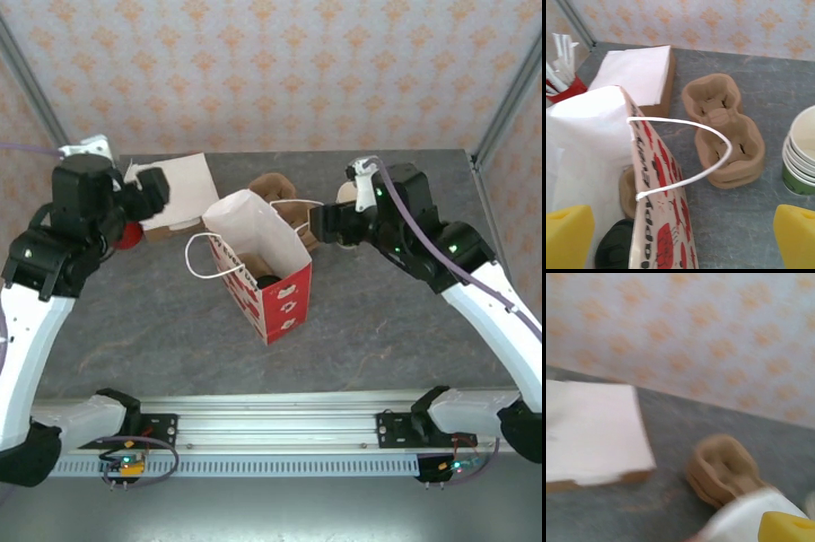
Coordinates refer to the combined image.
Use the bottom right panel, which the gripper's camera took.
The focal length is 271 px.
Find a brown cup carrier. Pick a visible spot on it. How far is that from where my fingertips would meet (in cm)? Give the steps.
Where the fingertips would meet: at (649, 524), depth ≈ 9.4 cm
Brown cup carrier: at (722, 468), depth ≈ 52.1 cm
Forward = object depth - fingertip depth = 52.1 - 9.4 = 42.7 cm
Right of the fingertips ≈ 14.5 cm
Down from the fingertips ≈ 5.1 cm
Distance = √(forward² + right² + down²) = √(42.7² + 14.5² + 5.1²) = 45.4 cm
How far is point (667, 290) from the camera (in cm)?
49.7
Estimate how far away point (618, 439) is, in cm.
50.4
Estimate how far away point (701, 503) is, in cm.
54.1
